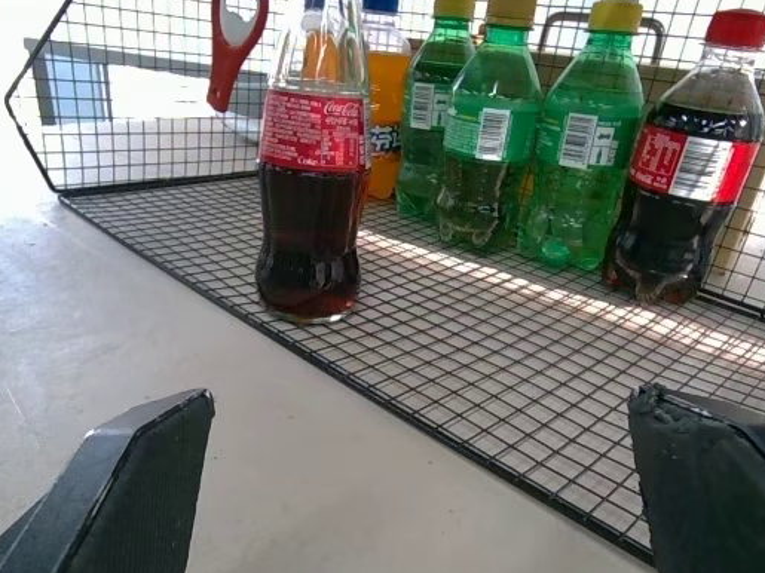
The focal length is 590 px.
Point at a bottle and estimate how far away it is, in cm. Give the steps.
Position in the image: (703, 131)
Edge pixels: (640, 132), (746, 175)
Apparent size = √((746 - 640)² + (175 - 132)²) = 114 px
Actual size ≈ 6.3 cm
Depth = focal length · actual size / apparent size = 590 · 6.3 / 114 = 32.6 cm
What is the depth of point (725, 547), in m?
0.07
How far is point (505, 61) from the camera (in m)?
0.37
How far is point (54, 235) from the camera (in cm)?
38.8
